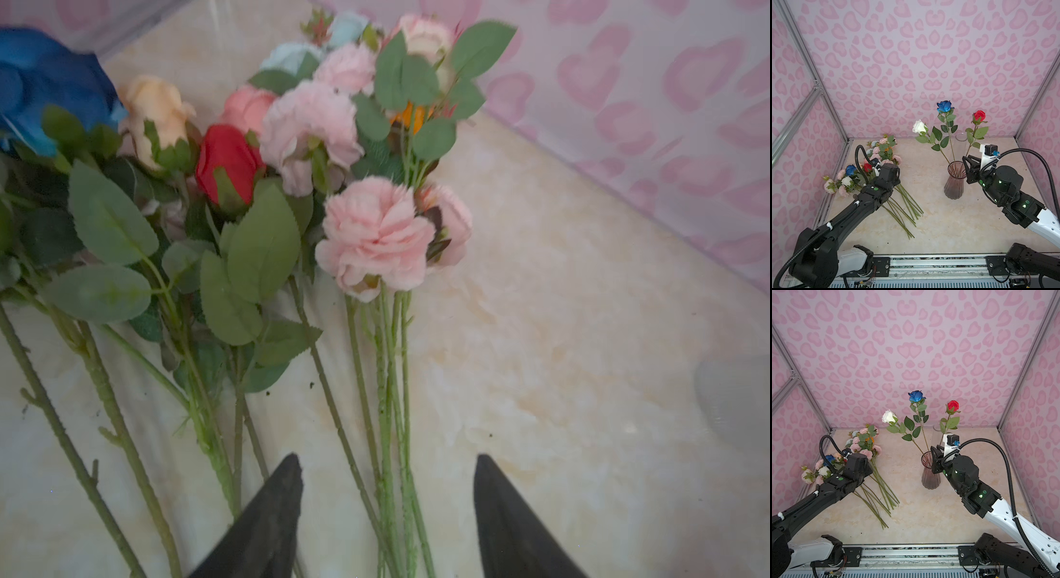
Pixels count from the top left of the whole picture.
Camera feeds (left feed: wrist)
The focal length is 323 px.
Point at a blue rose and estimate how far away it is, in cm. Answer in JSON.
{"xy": [30, 84], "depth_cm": 15.9}
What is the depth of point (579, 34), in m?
0.339
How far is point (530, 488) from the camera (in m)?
0.255
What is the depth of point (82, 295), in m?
0.163
